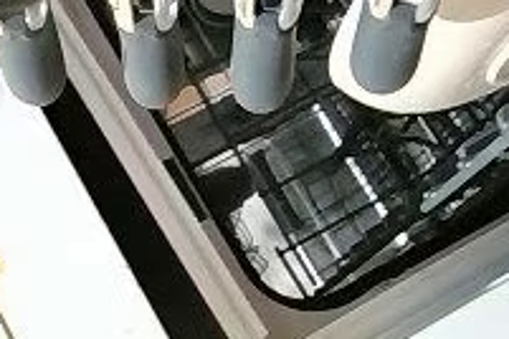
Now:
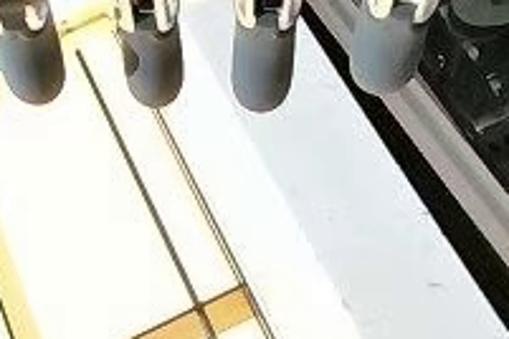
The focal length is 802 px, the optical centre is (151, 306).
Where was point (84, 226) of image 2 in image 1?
out of view
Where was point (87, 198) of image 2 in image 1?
out of view
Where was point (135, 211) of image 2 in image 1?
out of view
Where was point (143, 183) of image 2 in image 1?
out of view
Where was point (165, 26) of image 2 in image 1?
on the gripper
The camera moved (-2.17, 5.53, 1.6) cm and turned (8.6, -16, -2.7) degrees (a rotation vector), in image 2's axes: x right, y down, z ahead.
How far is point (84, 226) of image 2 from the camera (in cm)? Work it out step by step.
Match in image 1: out of view, so can't triangulate
Estimated depth ≈ 86.3 cm
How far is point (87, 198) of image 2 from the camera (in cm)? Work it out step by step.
Match in image 1: out of view, so can't triangulate
Estimated depth ≈ 87.2 cm
